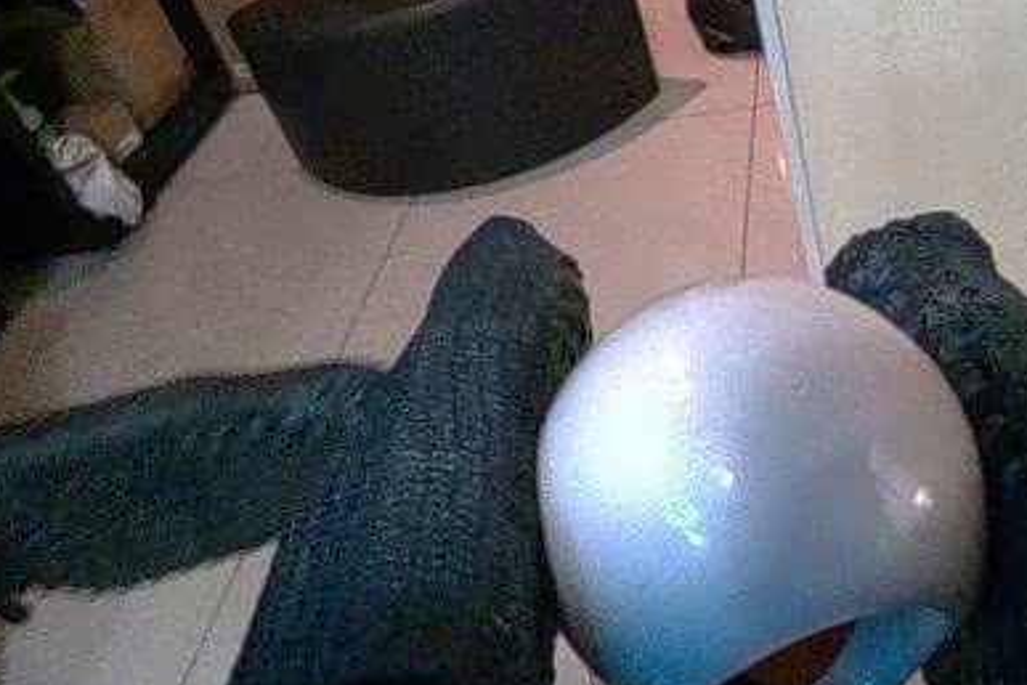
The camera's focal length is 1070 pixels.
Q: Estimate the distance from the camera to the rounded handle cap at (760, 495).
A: The depth is 6.2 cm.
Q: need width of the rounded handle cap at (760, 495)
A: Close to 2.9 cm.
